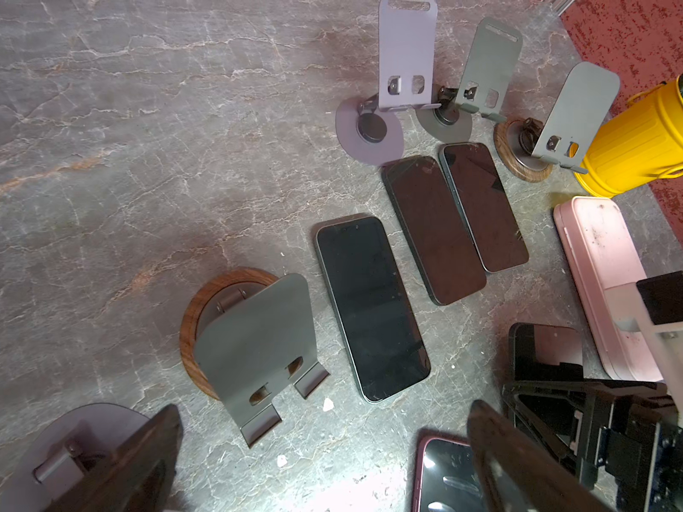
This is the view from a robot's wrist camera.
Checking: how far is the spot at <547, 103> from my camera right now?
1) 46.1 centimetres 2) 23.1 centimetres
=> 1
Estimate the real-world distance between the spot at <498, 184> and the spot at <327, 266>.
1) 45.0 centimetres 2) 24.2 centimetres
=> 2
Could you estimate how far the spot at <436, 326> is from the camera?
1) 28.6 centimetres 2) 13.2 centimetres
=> 1
